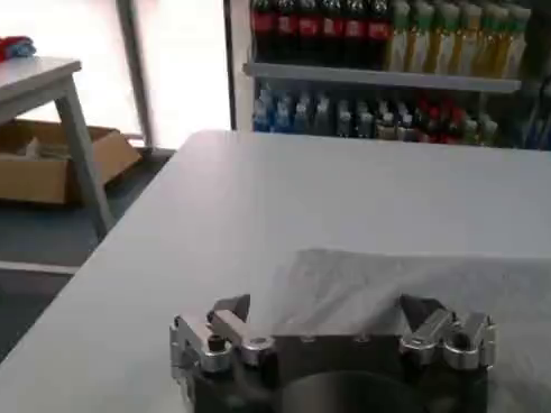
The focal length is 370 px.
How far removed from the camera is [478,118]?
1.278 meters

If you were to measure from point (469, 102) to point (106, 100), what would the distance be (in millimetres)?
1819

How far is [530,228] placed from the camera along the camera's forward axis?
338mm

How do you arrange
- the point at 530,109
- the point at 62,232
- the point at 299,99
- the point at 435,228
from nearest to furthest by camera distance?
1. the point at 435,228
2. the point at 530,109
3. the point at 299,99
4. the point at 62,232

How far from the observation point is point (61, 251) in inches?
61.93

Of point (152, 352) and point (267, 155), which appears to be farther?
point (267, 155)

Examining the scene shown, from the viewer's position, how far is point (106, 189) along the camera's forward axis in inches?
77.57

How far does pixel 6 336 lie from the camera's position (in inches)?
49.04

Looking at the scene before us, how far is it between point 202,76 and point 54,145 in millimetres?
904

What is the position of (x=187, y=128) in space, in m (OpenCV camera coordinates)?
(-0.479, -0.431, 2.097)

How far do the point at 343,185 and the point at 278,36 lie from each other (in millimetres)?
925

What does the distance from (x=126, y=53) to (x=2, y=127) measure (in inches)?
32.28

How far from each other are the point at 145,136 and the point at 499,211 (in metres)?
2.043

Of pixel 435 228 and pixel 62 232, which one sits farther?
pixel 62 232

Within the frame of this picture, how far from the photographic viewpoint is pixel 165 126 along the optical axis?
2.108 meters

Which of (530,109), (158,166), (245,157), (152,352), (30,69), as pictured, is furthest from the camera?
(158,166)

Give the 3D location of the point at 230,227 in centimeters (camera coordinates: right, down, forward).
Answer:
(-4.0, 1.9, 34.0)

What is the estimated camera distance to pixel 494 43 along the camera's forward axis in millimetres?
1097

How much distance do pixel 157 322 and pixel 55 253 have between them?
5.091 feet

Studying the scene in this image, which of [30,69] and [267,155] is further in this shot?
[30,69]

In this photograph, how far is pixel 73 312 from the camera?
0.258 meters

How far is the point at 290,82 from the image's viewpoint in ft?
4.746

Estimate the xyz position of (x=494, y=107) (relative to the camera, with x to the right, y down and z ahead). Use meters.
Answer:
(0.796, -0.362, 1.286)
